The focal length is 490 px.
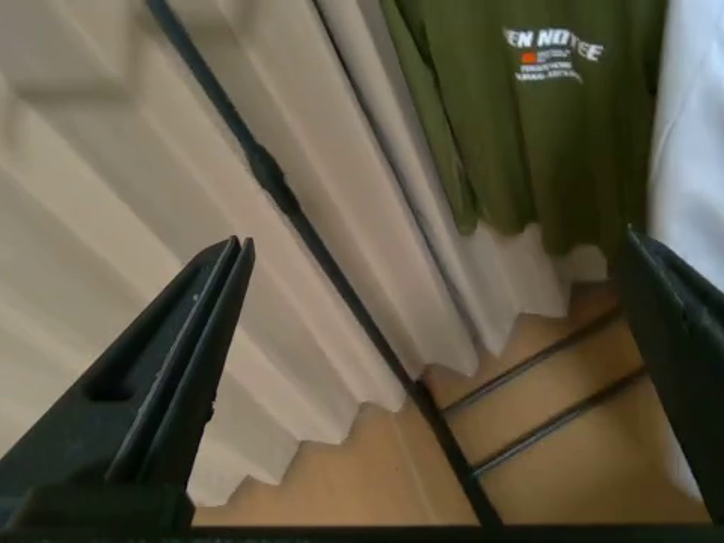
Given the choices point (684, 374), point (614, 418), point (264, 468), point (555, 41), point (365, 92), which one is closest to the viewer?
point (684, 374)

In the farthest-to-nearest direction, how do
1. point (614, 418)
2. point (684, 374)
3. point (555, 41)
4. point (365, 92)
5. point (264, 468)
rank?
point (264, 468) > point (614, 418) > point (365, 92) > point (555, 41) > point (684, 374)

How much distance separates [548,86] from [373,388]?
834 millimetres

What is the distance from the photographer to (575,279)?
1183 mm

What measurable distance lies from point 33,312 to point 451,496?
2.944 ft

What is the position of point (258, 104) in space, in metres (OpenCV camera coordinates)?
(-0.163, -0.265, 0.791)

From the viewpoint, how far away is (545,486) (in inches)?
39.42

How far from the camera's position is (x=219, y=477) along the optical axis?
1.260 meters

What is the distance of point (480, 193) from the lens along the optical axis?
0.894m

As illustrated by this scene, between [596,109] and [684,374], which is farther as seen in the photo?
[596,109]

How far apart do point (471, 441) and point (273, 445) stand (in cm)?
49.1

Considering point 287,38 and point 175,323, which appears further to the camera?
point 287,38

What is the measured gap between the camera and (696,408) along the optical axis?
115 millimetres

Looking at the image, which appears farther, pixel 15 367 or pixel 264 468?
pixel 264 468

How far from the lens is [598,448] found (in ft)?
3.249

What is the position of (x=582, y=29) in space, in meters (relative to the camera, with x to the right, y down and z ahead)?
(0.269, -0.295, 0.580)

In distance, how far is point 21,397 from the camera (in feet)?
3.035

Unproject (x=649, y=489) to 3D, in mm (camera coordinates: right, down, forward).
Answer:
(558, 425, 916)

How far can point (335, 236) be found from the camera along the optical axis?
3.191 ft

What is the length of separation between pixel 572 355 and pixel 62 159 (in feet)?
3.576

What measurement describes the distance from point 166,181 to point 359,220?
34.6 centimetres

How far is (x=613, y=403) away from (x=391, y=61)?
84.5 cm

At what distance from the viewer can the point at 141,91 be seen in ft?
2.398
